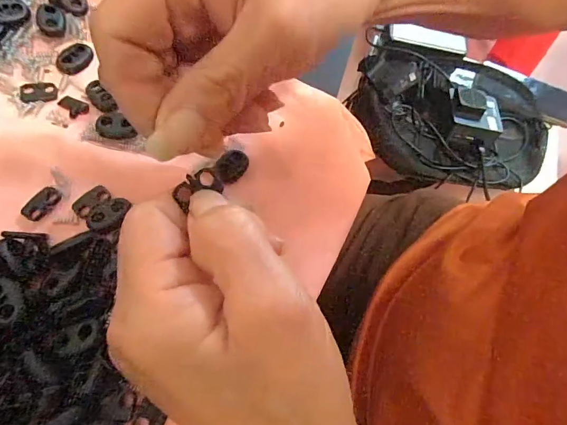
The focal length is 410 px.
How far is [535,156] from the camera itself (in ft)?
1.995

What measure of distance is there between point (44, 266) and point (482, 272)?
26.6cm

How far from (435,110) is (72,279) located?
0.543 metres

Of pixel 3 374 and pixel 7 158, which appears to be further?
pixel 7 158

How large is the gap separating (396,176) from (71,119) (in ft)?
1.553

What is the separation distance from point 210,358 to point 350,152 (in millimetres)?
155

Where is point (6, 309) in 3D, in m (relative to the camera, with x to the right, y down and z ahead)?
(-0.112, 0.039, 0.167)

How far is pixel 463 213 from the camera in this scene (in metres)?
0.354

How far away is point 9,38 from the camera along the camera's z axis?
0.231 metres

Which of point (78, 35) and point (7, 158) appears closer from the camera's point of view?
point (7, 158)

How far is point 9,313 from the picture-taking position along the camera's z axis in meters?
0.166

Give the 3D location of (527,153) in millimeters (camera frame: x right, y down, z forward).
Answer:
(363, -88, 613)

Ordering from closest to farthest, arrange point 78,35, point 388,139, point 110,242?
point 110,242 < point 78,35 < point 388,139

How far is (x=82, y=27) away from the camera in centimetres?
24.5

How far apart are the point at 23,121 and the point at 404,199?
0.336 metres

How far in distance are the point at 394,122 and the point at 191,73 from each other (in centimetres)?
50.2

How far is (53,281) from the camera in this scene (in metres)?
0.178

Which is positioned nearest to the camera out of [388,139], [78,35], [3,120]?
[3,120]

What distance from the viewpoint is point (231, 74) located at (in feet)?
0.464

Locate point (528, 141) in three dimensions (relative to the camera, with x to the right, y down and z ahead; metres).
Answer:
(0.369, -0.107, 0.622)

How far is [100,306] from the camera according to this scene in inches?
6.95

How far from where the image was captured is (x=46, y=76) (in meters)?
0.233

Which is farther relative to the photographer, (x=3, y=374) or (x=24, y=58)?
(x=24, y=58)
